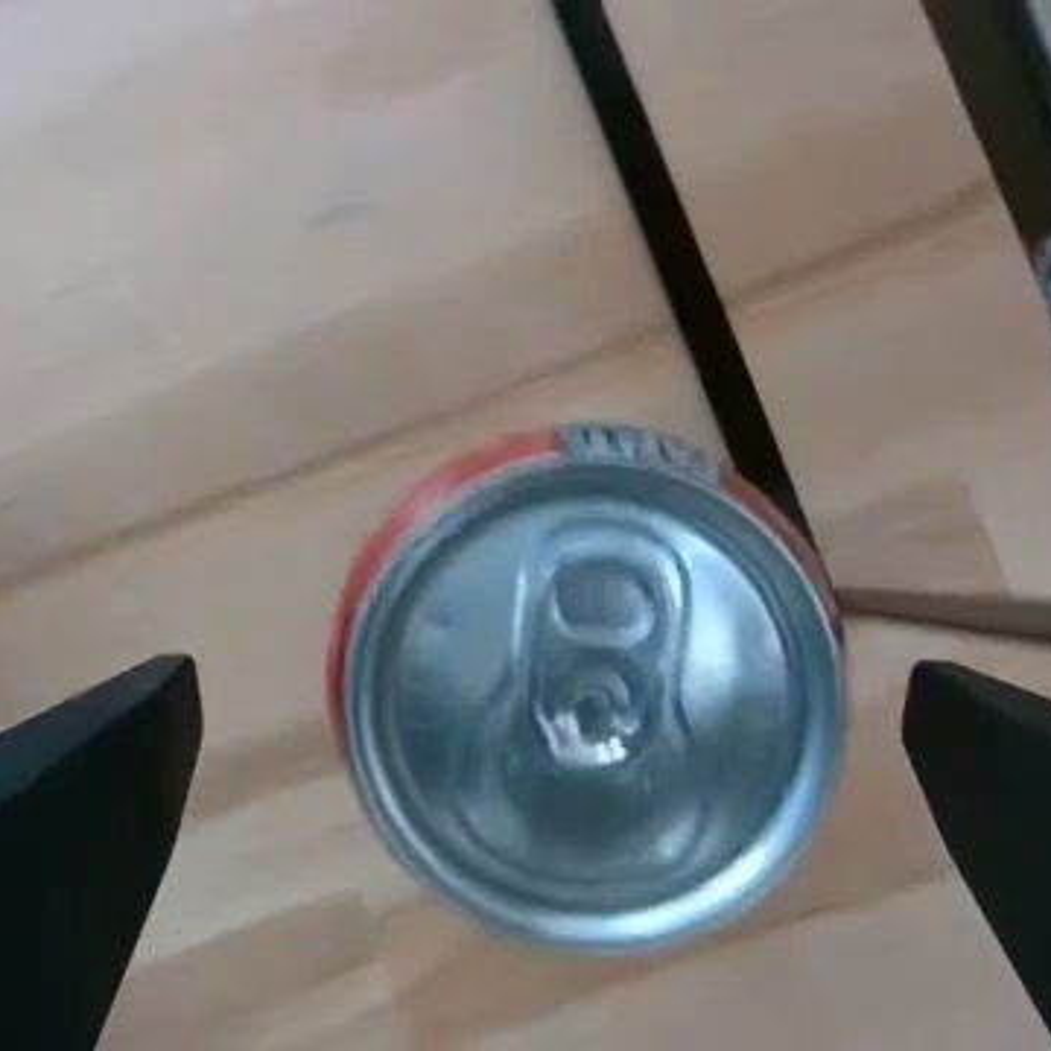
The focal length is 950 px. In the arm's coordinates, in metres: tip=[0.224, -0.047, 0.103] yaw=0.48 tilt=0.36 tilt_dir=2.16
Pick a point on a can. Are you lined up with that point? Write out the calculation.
Can: pixel (588, 655)
Where the gripper would land: (556, 699)
Offset right in the picture: about 0.003 m
Offset up in the picture: about 0.006 m
Picture right, in the arm's axes = (cos(yaw), sin(yaw)) = (cos(0.48), sin(0.48)) = (0.887, 0.462)
Picture up, in the arm's axes = (-sin(yaw), cos(yaw)) = (-0.462, 0.887)
Move = offset right * picture right + offset up * picture up = 0.003 * (0.887, 0.462) + 0.006 * (-0.462, 0.887) = (0.000, 0.007) m
New position = tip + move = (0.224, -0.047) + (0.000, 0.007) = (0.224, -0.040) m
Distance to move = sqrt(0.000^2 + 0.007^2) = 0.007 m
Lined up (within 0.02 m)? 0.007 < 0.02, so yes
